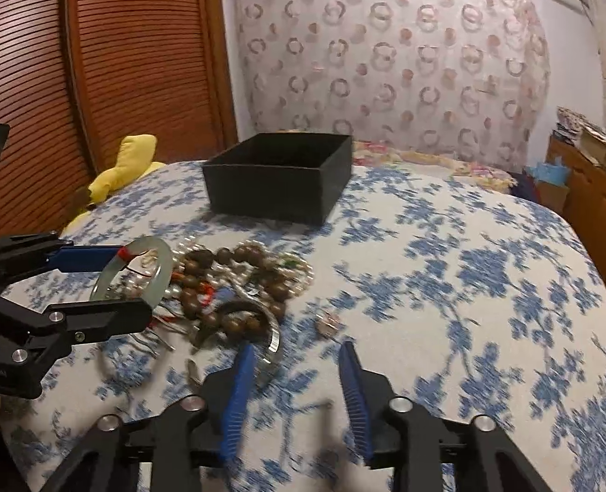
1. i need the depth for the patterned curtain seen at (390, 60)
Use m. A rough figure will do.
1.63
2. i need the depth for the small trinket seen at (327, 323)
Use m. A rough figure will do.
0.16
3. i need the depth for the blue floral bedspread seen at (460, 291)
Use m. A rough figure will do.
0.19
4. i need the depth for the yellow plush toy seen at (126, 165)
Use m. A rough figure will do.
0.62
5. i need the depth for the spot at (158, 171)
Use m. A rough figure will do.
0.47
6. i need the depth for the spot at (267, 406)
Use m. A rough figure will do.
0.13
